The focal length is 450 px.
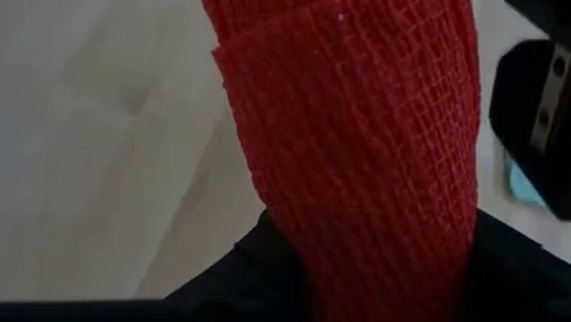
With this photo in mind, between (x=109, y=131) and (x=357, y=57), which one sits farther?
(x=109, y=131)

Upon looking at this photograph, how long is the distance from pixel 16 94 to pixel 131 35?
0.07m

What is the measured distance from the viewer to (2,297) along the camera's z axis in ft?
0.74

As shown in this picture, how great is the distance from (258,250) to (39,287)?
7.89 inches

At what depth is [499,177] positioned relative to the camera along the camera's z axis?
15.21 inches

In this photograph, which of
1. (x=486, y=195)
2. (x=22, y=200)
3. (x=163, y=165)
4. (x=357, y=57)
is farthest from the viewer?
(x=486, y=195)

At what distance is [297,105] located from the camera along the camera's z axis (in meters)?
0.06

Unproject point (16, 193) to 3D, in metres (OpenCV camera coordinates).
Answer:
(-0.130, 0.015, 0.233)

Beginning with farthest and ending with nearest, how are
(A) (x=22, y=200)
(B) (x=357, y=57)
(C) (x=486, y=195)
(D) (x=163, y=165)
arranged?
(C) (x=486, y=195) → (D) (x=163, y=165) → (A) (x=22, y=200) → (B) (x=357, y=57)

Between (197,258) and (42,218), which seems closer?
(42,218)

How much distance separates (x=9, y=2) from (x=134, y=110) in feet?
0.27

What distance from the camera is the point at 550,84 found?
142 millimetres

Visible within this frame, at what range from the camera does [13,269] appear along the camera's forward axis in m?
0.23

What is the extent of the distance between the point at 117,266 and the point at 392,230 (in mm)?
212

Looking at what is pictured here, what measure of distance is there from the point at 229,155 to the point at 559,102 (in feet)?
0.62

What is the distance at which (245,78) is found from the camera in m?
0.06

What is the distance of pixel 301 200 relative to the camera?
0.07 meters

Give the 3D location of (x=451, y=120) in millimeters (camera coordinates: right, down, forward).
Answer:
(25, -6, 66)

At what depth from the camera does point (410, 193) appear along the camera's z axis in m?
0.07

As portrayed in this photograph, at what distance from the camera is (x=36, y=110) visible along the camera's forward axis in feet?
0.79

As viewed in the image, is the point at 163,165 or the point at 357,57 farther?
the point at 163,165

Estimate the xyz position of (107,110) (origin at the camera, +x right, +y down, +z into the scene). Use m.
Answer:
(-0.096, -0.028, 0.255)
